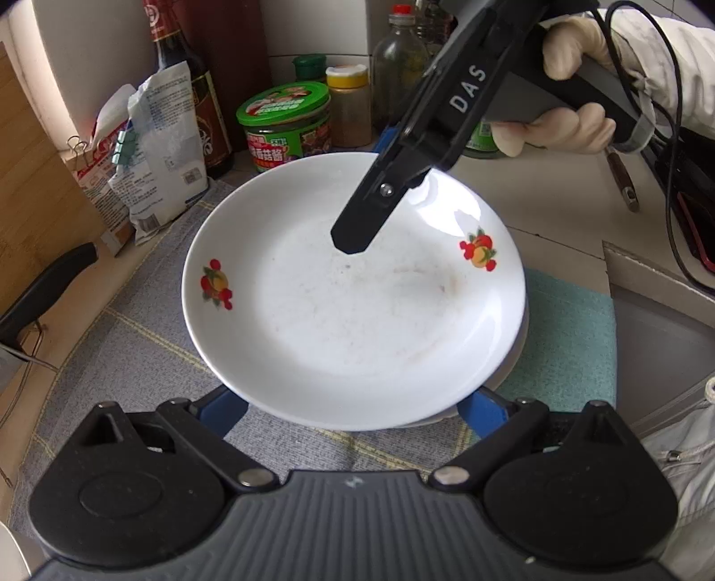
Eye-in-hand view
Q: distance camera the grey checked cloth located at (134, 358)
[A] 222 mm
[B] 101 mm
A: A
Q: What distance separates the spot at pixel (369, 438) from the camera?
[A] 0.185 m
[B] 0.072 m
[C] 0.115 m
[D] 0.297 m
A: A
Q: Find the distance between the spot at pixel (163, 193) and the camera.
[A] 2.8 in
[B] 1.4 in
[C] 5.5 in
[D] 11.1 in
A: D
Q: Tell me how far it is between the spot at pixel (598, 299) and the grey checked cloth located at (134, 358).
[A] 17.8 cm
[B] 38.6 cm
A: B
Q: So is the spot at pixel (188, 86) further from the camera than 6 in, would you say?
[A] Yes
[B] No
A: A
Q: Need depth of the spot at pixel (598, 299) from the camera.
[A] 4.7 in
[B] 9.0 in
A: B
